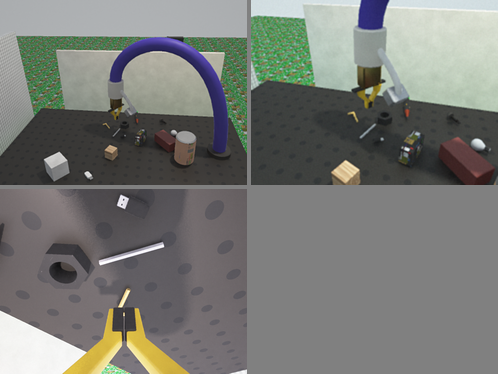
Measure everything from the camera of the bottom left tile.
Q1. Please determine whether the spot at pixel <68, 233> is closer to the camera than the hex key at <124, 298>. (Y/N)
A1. Y

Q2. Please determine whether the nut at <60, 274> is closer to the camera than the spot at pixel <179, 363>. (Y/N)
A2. Y

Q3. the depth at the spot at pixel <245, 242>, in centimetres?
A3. 14.3 cm, roughly.

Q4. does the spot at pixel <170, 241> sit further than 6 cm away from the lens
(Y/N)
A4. Y

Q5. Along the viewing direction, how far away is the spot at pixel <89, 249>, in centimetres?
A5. Its depth is about 14.1 cm.

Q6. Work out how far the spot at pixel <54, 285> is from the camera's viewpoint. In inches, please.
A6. I'd say 5.5 in.

